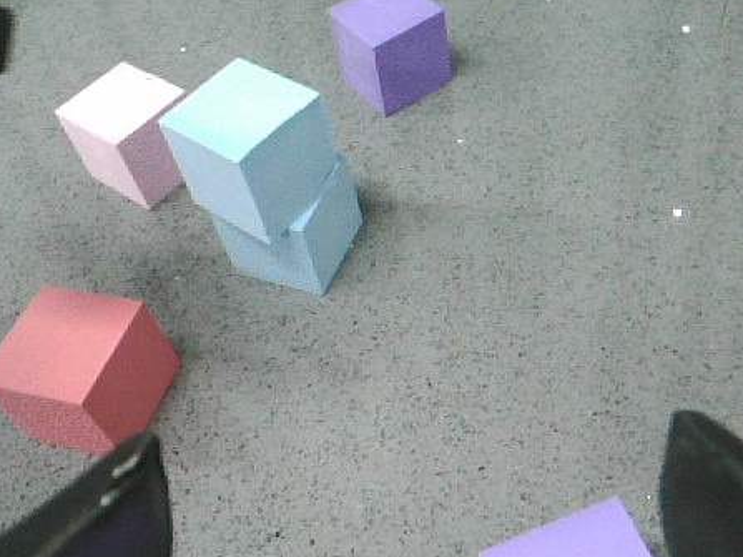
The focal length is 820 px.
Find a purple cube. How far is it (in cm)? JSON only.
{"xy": [391, 42], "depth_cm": 53.9}
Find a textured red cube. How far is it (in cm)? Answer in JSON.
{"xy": [82, 371], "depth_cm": 39.3}
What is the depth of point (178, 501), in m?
0.410
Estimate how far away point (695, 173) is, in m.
0.513
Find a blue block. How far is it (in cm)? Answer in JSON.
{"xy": [251, 145], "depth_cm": 39.1}
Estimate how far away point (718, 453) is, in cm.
9.8
